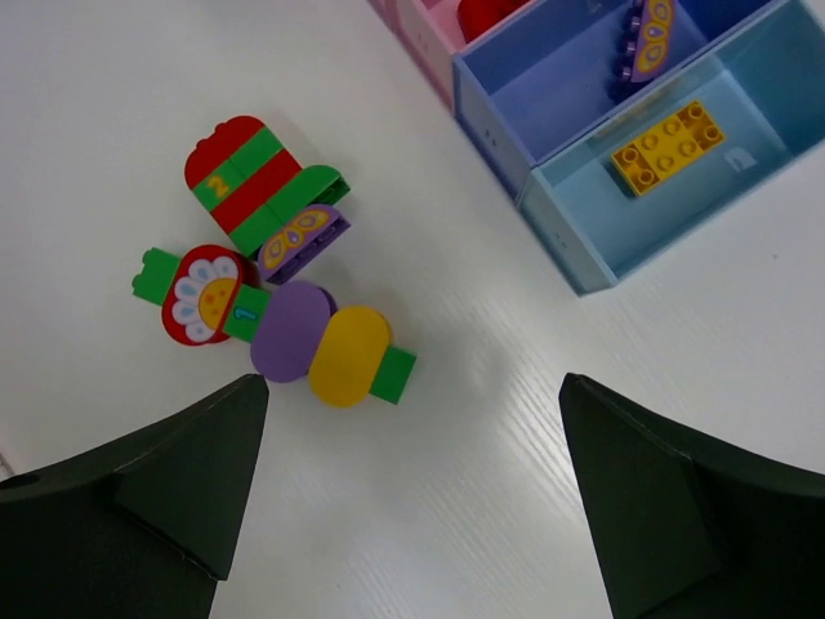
- What's the remaining forward stroke to the narrow pink bin at (428,29)? Report lengths in millimetres. A rough figure will do.
= 216
- What's the remaining forward stroke to the light blue bin at (761,83)? Report lengths in millimetres. A rough figure will do.
= 227
- What's the remaining forward stroke to the green brick at (396,364)? Report lengths in millimetres. A rough figure will do.
= 97
- aim check on the narrow pink bin at (428,29), tolerance 40 mm
= yes
